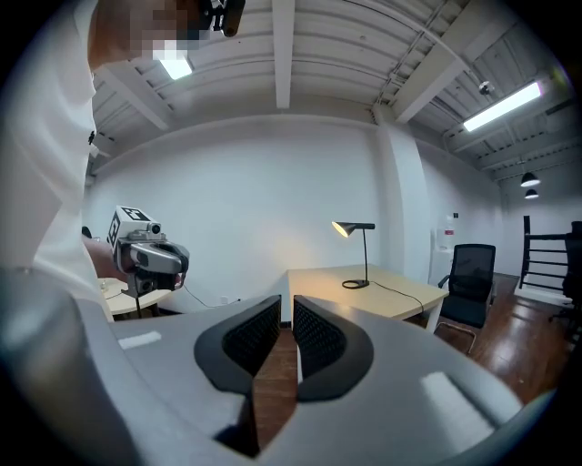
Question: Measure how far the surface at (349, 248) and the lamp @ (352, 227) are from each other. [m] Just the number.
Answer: 0.57

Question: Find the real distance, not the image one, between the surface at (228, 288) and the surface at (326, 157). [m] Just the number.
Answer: 1.74

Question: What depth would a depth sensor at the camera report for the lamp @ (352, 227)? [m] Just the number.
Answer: 0.85

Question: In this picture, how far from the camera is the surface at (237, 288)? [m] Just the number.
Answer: 1.30

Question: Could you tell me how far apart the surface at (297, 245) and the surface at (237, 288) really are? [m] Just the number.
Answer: 0.77

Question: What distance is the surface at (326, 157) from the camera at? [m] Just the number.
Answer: 1.38

